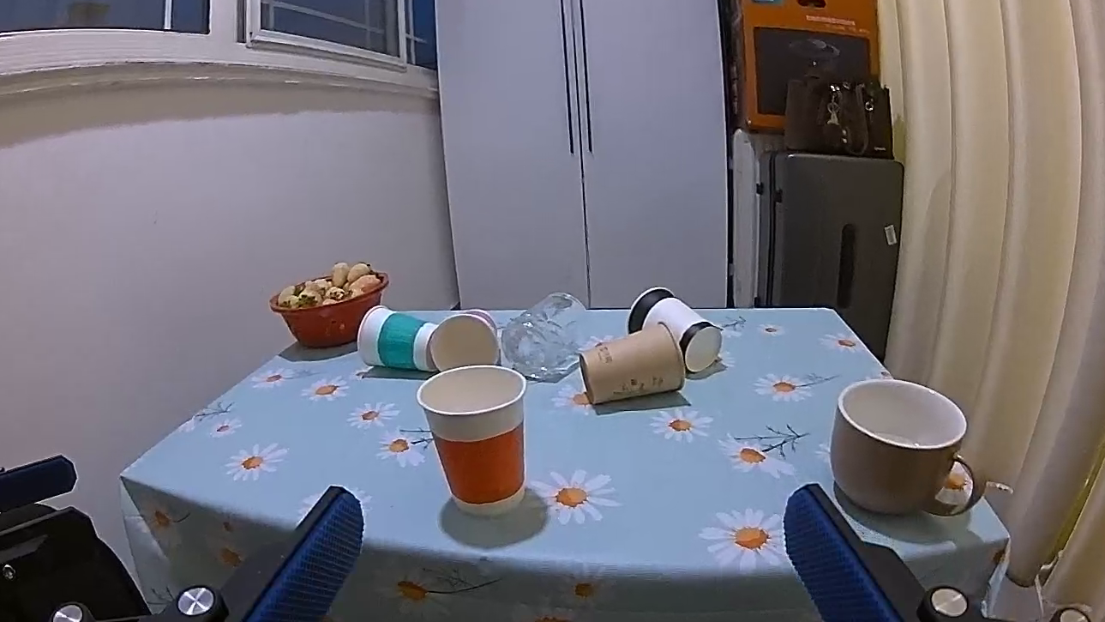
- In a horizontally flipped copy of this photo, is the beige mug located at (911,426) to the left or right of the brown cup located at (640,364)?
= left
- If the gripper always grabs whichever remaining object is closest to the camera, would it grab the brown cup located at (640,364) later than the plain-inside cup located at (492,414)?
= yes
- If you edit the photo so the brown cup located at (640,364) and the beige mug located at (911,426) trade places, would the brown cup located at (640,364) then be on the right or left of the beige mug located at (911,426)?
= right
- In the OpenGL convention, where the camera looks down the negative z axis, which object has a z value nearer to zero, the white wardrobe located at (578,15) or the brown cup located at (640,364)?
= the brown cup
